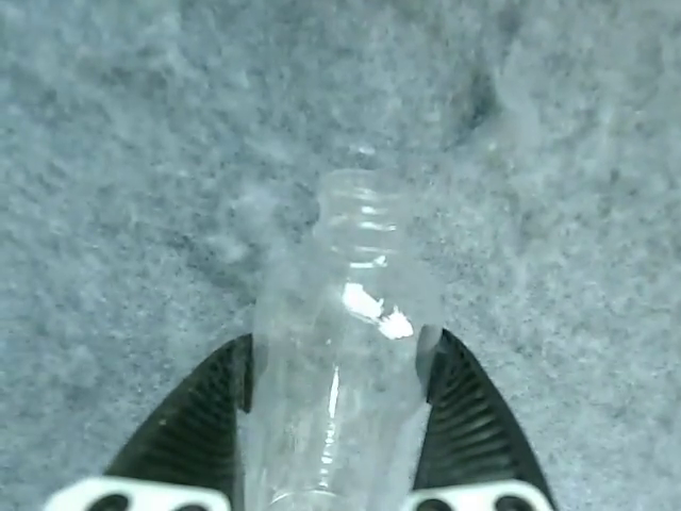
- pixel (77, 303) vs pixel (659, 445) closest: Pixel (77, 303).
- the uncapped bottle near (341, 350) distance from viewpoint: 5.2 in.
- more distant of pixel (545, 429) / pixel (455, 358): Pixel (545, 429).
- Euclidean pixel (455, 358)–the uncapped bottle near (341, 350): 1.4 in.
